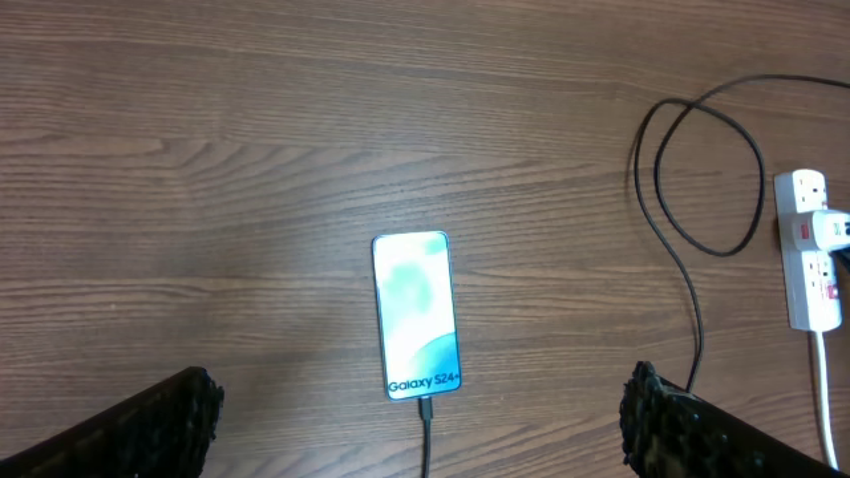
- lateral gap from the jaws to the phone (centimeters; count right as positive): -0.6
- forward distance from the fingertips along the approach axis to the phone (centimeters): 25.9
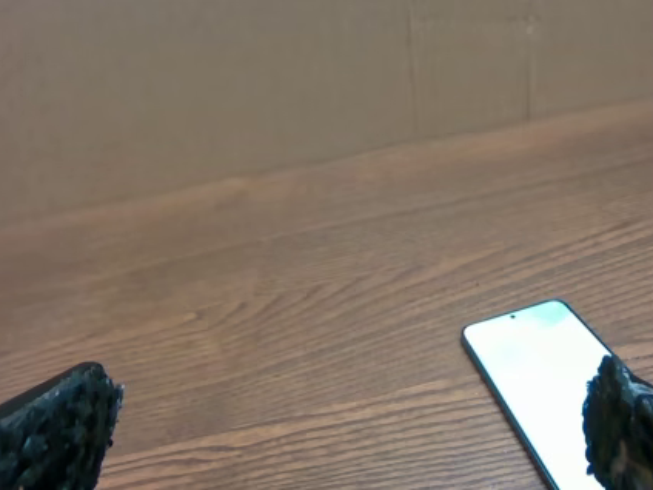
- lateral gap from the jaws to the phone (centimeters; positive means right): +11.0
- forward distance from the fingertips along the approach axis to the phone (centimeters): 16.4
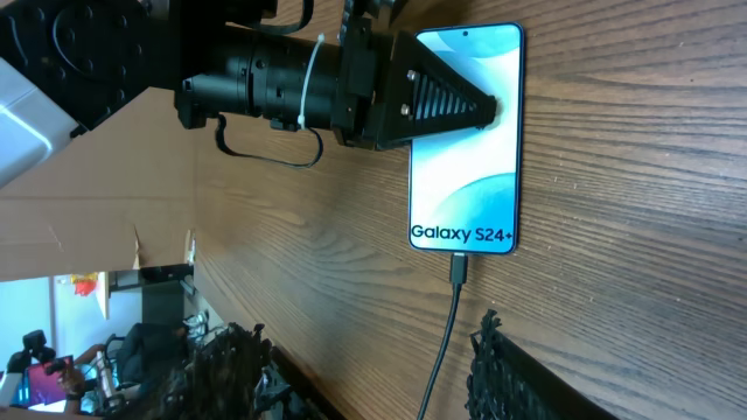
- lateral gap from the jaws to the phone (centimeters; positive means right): +6.8
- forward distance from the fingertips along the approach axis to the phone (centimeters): 19.5
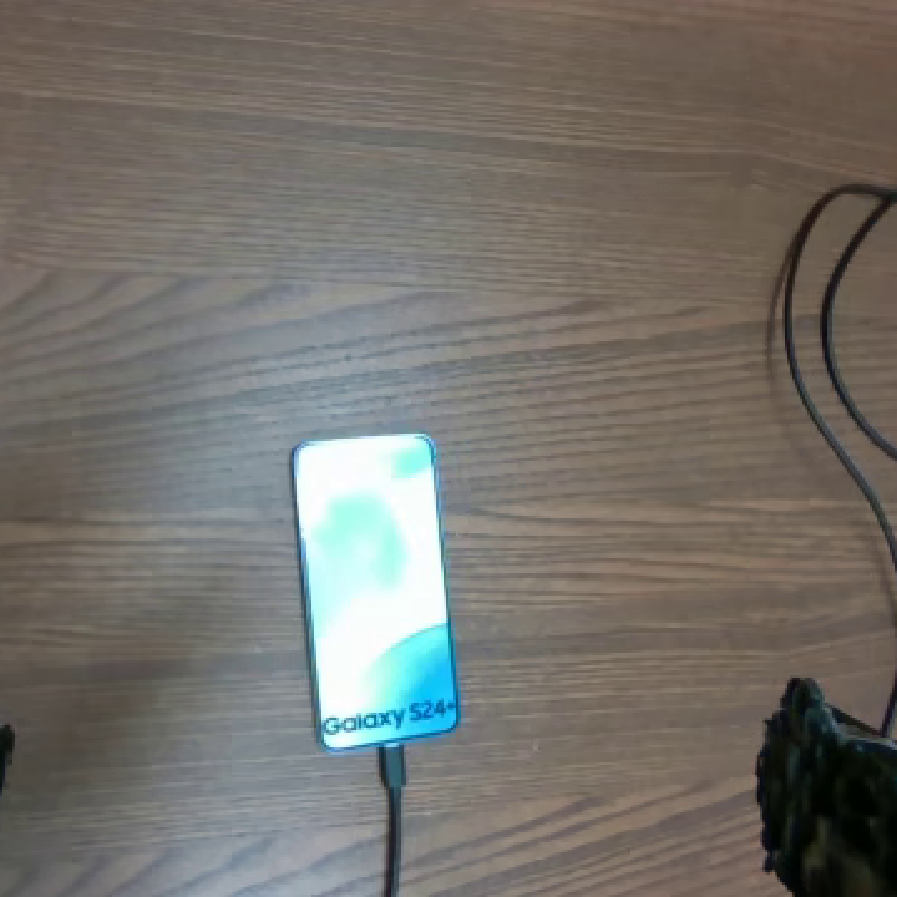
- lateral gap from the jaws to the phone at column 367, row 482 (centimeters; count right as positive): -1.4
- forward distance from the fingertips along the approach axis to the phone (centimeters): 30.3
